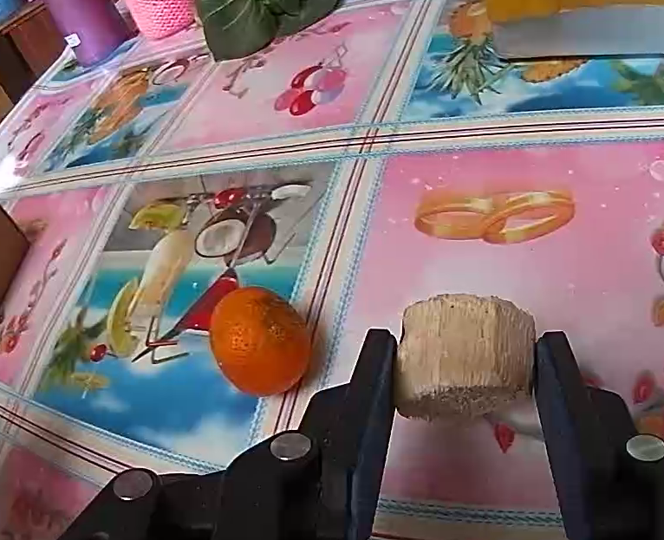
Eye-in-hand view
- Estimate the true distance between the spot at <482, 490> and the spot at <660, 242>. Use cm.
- 9.1 cm
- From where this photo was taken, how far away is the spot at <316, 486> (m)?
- 0.080 m
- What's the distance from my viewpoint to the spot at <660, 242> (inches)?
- 5.5 in
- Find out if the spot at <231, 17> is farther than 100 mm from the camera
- yes
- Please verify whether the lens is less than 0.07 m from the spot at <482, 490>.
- no
